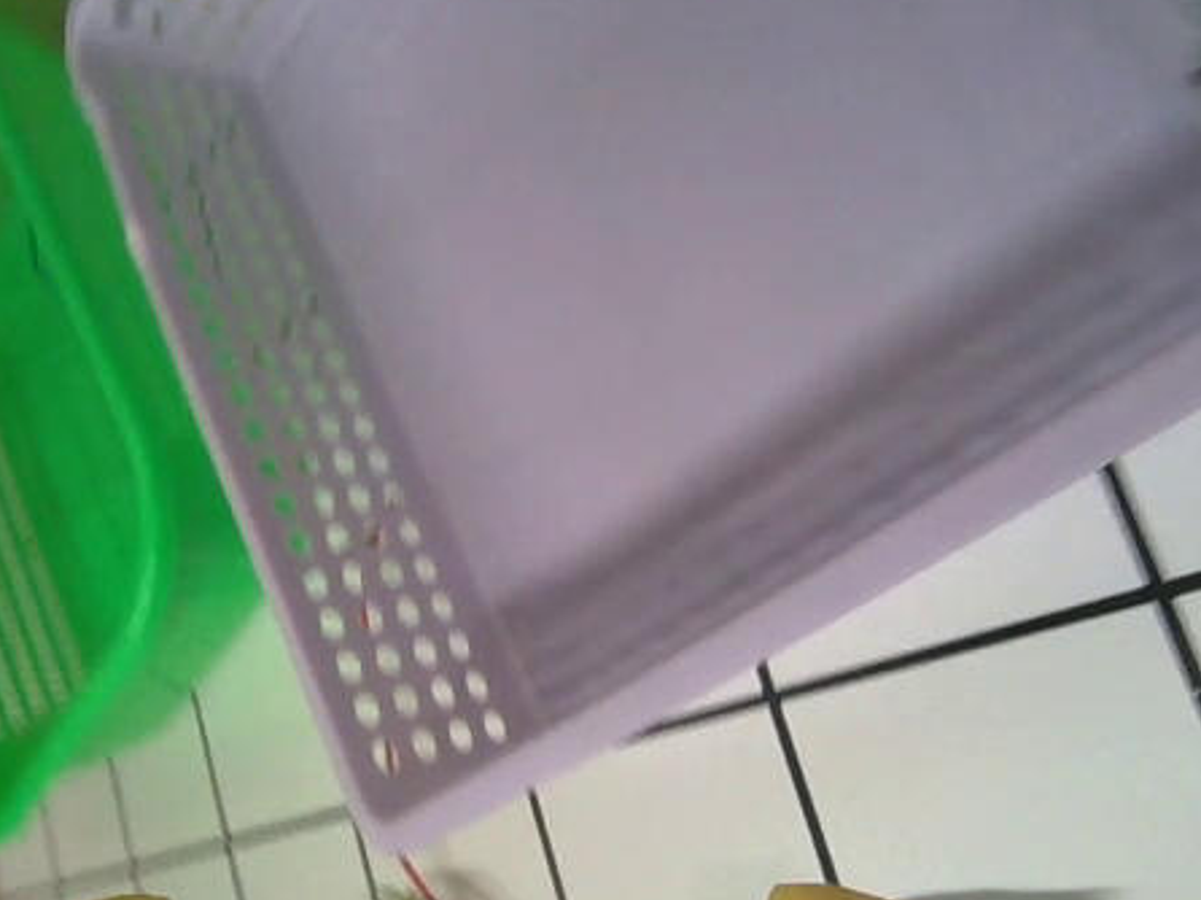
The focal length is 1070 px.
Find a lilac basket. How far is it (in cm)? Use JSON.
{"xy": [370, 572], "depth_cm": 35.0}
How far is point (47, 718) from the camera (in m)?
0.54
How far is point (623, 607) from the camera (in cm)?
33.2
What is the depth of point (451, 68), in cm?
37.1
